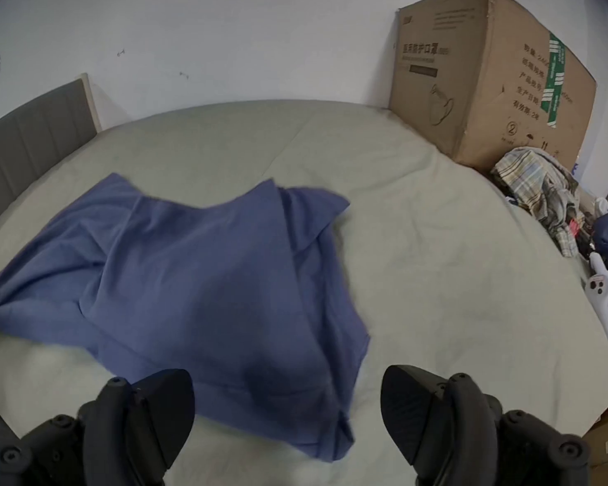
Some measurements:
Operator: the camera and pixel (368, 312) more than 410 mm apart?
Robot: no
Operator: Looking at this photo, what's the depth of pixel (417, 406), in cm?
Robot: 6.7 cm
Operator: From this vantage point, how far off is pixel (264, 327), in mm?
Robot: 169 mm
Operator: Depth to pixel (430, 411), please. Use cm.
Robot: 5.9 cm
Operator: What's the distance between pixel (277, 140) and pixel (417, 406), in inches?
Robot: 19.8 in
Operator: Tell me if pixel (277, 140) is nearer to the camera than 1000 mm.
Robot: yes
